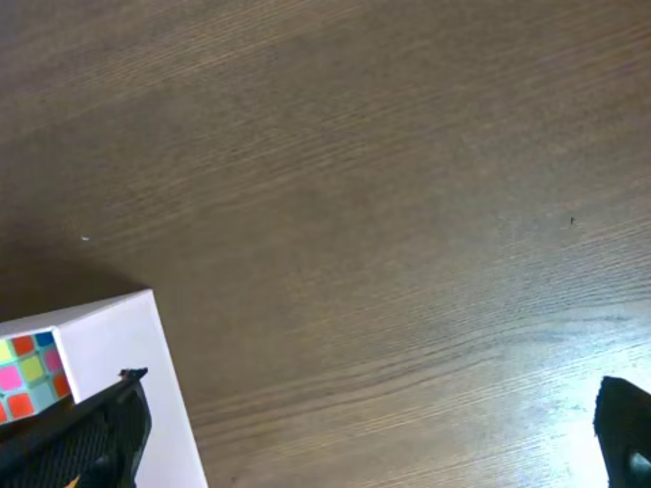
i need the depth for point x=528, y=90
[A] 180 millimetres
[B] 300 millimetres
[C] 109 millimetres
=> B
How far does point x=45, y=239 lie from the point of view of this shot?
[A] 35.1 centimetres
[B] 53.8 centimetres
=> A
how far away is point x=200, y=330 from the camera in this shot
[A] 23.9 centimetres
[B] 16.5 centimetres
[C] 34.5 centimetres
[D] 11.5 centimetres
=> C
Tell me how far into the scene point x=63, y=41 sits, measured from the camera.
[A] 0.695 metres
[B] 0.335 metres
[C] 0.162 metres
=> B
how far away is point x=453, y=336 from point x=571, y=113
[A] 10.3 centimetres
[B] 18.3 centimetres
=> B
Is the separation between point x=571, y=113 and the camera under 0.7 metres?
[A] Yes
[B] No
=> A
